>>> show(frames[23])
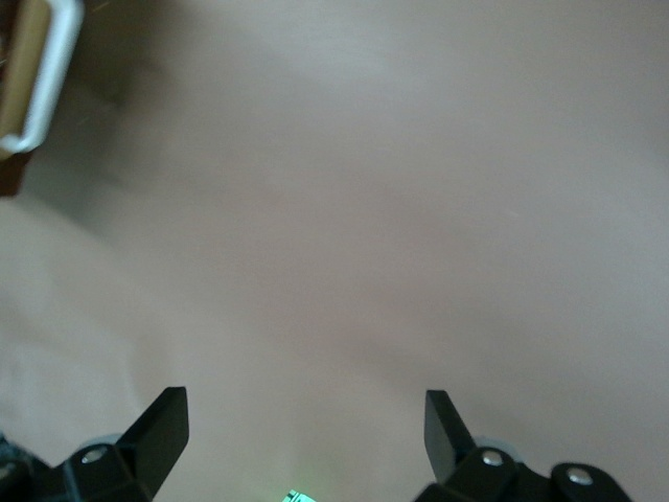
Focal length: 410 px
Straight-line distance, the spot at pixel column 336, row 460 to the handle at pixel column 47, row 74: 0.630 metres.
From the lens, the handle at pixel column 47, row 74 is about 0.450 metres away.
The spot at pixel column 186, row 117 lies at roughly 0.539 metres from the camera.
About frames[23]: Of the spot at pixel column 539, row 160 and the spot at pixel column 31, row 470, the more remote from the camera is the spot at pixel column 539, row 160.
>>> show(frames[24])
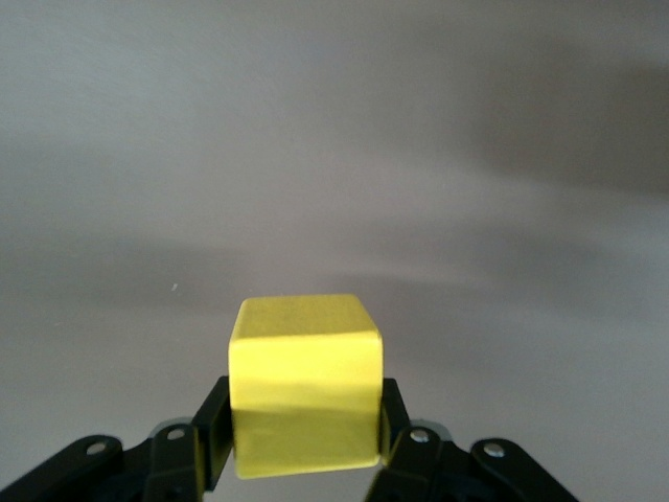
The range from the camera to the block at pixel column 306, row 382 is 0.133 metres.
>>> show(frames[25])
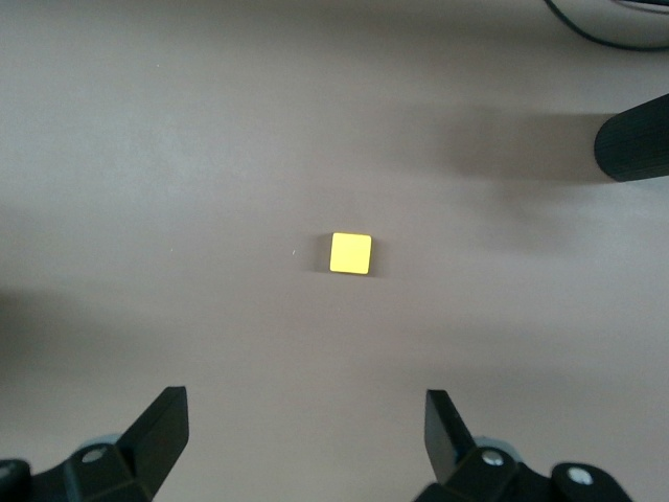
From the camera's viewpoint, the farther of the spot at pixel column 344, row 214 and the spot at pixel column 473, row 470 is the spot at pixel column 344, row 214.
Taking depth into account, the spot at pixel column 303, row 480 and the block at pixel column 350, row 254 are 0.350 metres apart.
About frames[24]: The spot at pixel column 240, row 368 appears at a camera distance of 0.130 metres.
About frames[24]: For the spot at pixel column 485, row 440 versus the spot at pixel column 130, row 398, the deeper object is the spot at pixel column 130, row 398.
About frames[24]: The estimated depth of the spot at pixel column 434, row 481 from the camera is 0.096 metres.
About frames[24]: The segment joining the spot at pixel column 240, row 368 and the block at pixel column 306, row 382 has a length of 0.022 metres.
